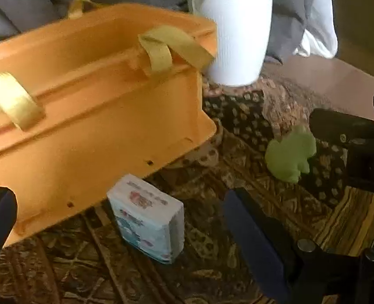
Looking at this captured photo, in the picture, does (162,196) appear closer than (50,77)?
Yes

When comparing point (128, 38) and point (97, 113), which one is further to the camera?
point (128, 38)

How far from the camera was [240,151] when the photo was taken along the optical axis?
0.319 meters

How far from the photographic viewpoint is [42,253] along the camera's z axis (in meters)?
0.215

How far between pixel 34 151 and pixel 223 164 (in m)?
0.200

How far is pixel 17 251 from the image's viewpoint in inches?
8.31

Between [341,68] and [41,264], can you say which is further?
[341,68]

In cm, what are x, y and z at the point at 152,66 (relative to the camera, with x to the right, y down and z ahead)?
(-2.6, -6.5, 19.9)

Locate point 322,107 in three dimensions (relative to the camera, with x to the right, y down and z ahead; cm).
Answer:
(21.6, -6.0, 38.1)

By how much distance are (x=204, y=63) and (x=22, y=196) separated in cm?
21.0

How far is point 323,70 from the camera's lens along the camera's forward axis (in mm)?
476

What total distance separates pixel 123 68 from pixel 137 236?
0.432ft

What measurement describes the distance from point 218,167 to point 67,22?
0.870 feet

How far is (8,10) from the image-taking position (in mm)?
291

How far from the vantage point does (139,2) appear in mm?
397

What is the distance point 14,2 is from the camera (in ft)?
0.930

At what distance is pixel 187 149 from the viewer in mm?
305
